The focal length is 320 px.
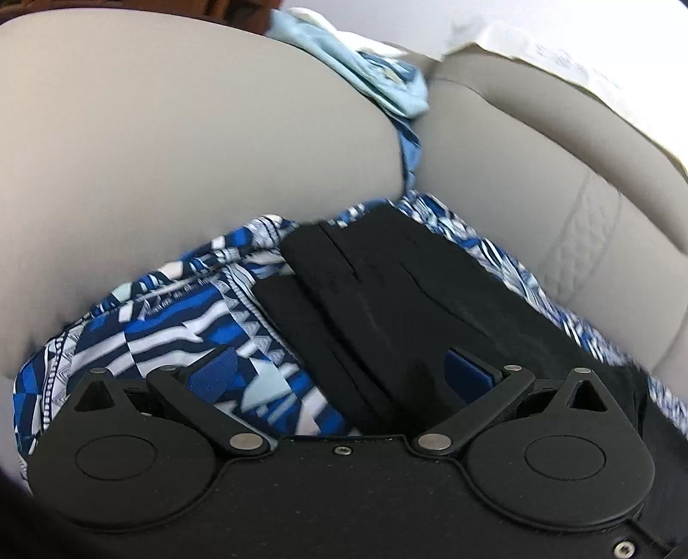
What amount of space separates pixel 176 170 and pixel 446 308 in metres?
0.20

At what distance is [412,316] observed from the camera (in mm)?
193

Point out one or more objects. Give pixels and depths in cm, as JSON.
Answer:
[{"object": "armrest", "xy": [172, 151], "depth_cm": 16.3}]

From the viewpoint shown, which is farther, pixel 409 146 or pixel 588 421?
pixel 409 146

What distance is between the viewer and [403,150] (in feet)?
1.54

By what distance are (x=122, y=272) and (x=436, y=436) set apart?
6.33 inches

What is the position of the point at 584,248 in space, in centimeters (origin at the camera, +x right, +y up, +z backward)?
(38.1, 3.6, -40.1)

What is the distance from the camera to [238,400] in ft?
0.43

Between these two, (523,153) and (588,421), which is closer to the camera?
(588,421)

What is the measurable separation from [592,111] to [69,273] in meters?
0.69

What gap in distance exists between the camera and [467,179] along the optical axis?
47.3cm

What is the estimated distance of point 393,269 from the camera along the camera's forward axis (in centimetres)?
21.5

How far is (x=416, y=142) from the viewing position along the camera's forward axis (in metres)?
0.49

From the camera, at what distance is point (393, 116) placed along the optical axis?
1.470 feet

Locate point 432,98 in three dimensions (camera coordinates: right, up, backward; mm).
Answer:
(161, 311, -503)

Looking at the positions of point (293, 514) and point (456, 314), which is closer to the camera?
point (293, 514)

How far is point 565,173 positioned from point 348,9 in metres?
0.84

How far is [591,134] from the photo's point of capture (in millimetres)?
394
